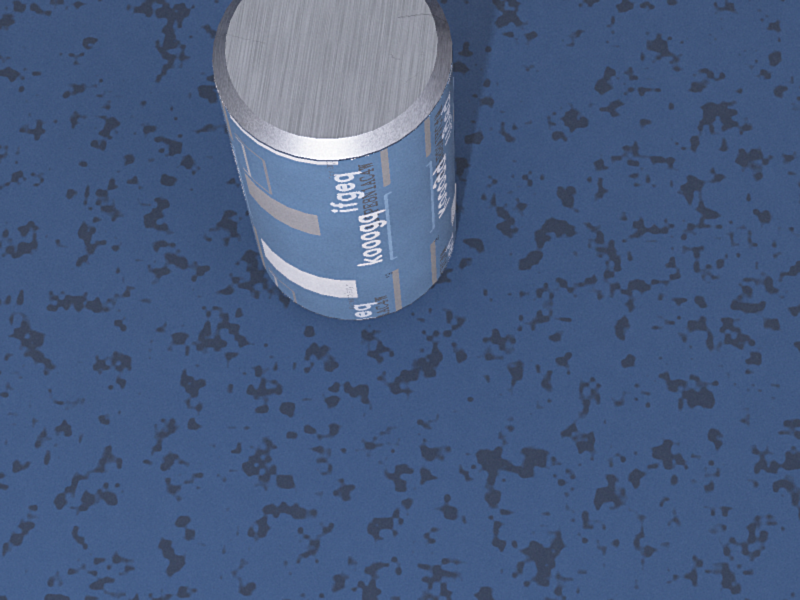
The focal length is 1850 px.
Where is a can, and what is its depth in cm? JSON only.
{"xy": [343, 146], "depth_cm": 49.3}
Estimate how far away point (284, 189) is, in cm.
51.8
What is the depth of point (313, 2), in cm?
50.8
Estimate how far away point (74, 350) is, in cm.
60.3
